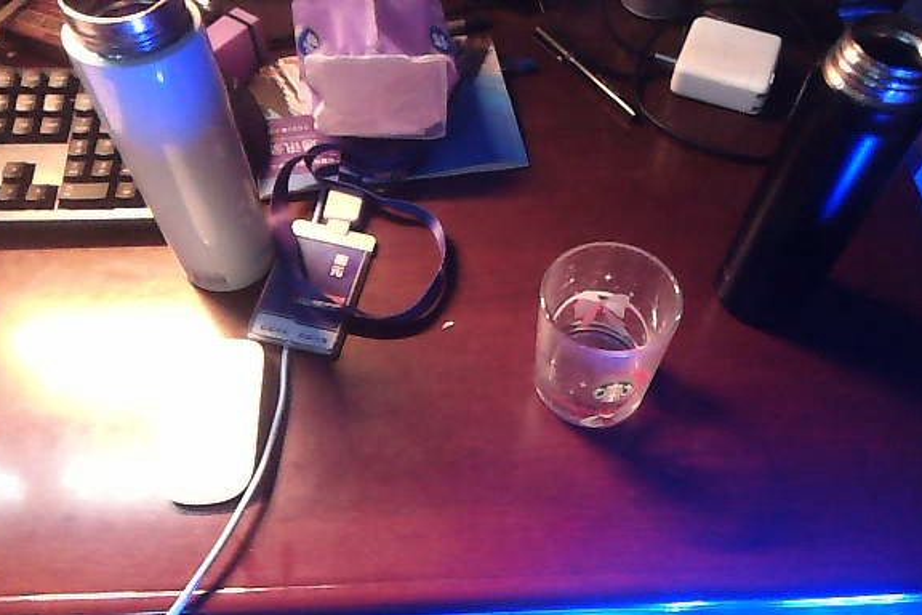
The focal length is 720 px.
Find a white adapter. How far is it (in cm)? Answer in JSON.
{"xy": [725, 66], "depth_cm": 60.5}
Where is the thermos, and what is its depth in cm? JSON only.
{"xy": [821, 168], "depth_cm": 39.3}
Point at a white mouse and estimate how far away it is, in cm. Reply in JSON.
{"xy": [213, 423], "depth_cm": 44.8}
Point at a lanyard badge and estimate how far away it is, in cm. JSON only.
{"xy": [319, 281], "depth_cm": 50.6}
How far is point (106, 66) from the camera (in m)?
0.355
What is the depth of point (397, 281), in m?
0.514
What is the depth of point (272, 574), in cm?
41.0
